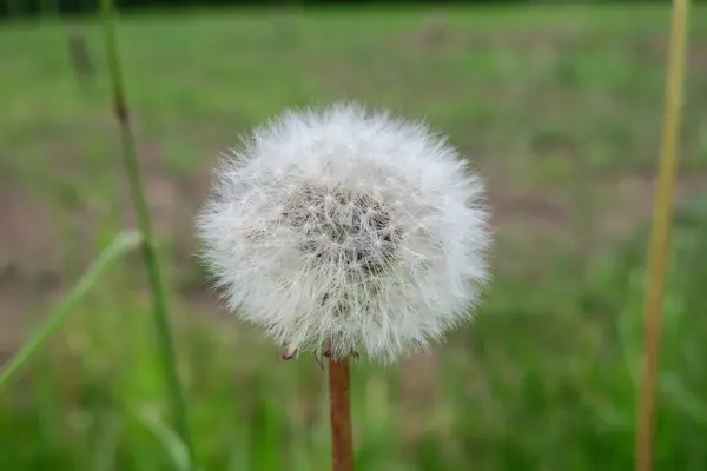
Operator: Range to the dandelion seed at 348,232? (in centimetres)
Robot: 22.7 centimetres.
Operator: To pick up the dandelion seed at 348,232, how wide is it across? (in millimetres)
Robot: 44 millimetres.
